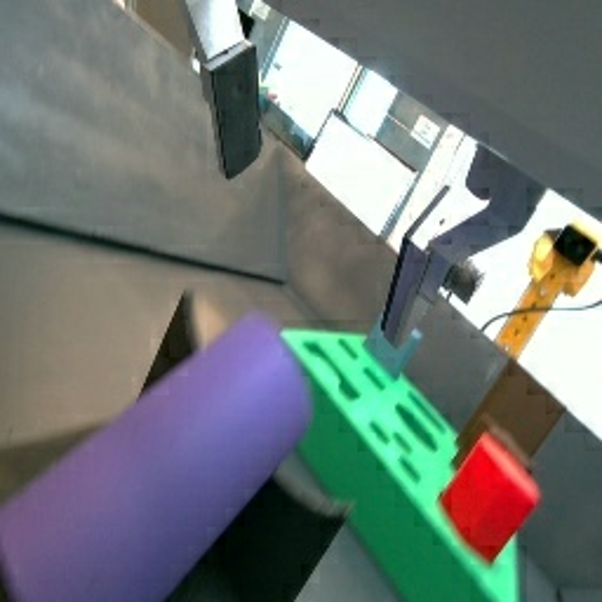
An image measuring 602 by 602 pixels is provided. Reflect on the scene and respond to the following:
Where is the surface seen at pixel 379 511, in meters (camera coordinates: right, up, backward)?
(0.065, -0.120, -0.277)

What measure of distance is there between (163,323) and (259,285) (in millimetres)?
252

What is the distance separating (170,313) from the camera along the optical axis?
13.43 inches

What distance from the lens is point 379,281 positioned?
600 millimetres

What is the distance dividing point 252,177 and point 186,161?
0.15 m

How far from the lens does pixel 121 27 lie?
0.40 m

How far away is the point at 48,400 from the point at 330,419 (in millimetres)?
197

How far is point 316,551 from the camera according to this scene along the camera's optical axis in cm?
15.9

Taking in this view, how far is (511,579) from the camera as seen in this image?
27.1cm

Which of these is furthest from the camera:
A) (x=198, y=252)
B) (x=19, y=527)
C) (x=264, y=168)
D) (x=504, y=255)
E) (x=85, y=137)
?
(x=504, y=255)

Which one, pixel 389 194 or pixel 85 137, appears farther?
pixel 389 194

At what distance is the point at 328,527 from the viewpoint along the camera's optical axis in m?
0.16

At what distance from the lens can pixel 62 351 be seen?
228 millimetres

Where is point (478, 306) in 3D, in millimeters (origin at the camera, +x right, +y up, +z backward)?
(850, -21, -1684)

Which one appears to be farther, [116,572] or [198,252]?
[198,252]

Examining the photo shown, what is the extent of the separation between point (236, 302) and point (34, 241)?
22.2 cm

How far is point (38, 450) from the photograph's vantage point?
0.552 feet

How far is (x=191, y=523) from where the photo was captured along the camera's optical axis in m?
0.12

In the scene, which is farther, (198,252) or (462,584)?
(198,252)

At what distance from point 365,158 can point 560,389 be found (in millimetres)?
1703

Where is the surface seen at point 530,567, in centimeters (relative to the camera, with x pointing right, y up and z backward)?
(29.3, -24.9, -45.0)

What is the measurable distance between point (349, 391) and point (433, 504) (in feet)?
0.35

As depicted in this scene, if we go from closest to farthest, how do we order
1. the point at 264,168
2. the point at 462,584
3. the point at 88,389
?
the point at 88,389
the point at 462,584
the point at 264,168
